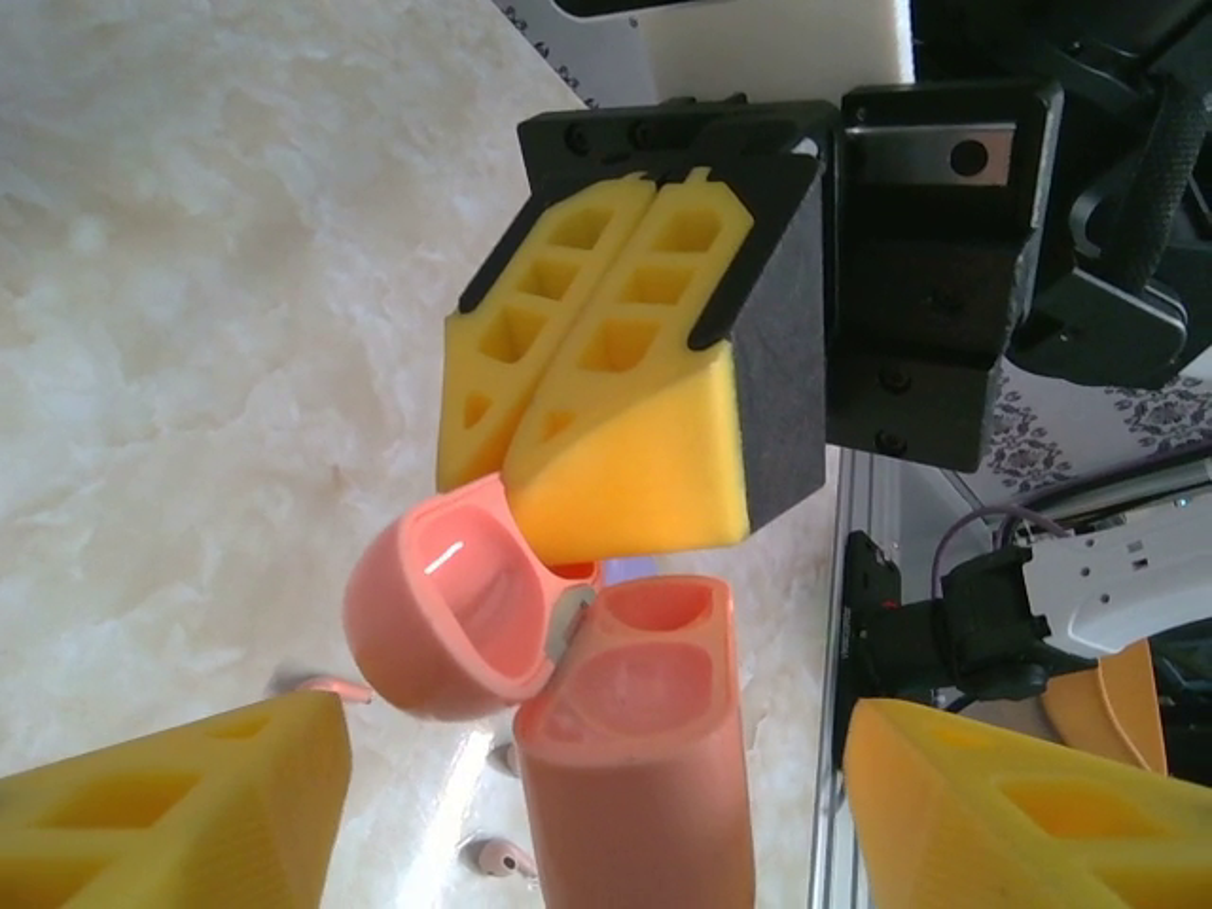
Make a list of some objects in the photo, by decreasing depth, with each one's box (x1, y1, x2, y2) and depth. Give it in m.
- pink earbud: [477, 839, 538, 879], 0.306 m
- pink earbud: [295, 676, 373, 704], 0.290 m

